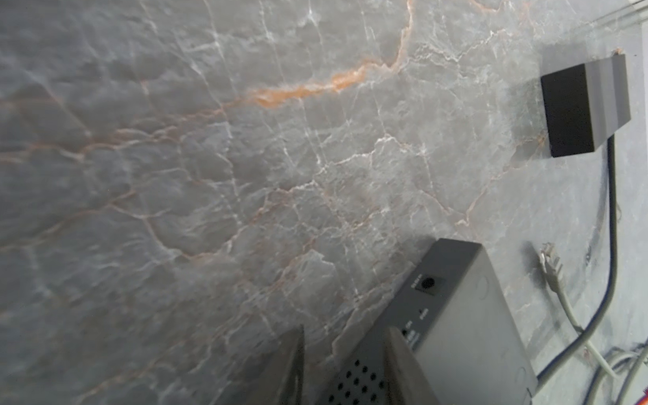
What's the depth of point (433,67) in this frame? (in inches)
5.6
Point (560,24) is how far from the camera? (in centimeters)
23.4
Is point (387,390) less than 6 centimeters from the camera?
No.
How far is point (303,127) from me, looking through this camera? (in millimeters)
103
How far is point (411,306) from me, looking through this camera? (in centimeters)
11.3
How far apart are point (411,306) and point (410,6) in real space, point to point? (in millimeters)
138
